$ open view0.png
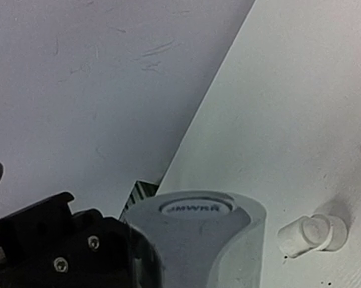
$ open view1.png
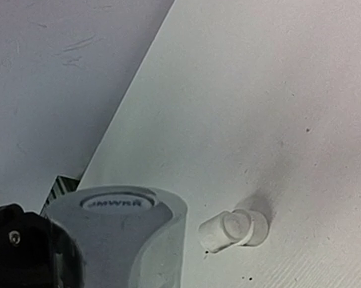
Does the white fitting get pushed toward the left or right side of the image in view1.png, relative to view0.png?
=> left
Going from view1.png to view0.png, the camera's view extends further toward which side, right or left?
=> left
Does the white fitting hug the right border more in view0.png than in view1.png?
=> yes
